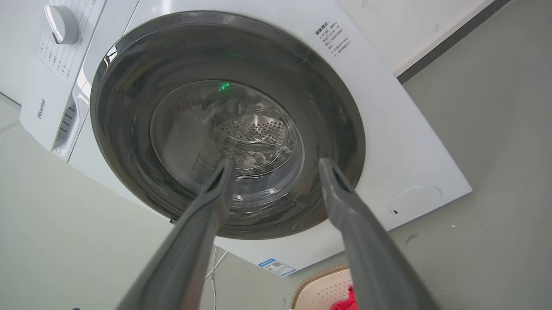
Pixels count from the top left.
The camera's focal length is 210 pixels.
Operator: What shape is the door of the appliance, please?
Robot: The door is round.
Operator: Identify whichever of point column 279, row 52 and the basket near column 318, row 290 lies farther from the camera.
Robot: the basket near column 318, row 290
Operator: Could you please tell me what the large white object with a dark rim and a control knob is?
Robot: It is a front-loading washing machine.
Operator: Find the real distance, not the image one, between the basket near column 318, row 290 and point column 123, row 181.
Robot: 51.6 cm
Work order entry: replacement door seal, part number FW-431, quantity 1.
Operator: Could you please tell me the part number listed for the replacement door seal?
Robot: FW-431
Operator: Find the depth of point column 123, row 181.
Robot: 45.3 cm
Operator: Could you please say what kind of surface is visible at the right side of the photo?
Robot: A plain grey floor.
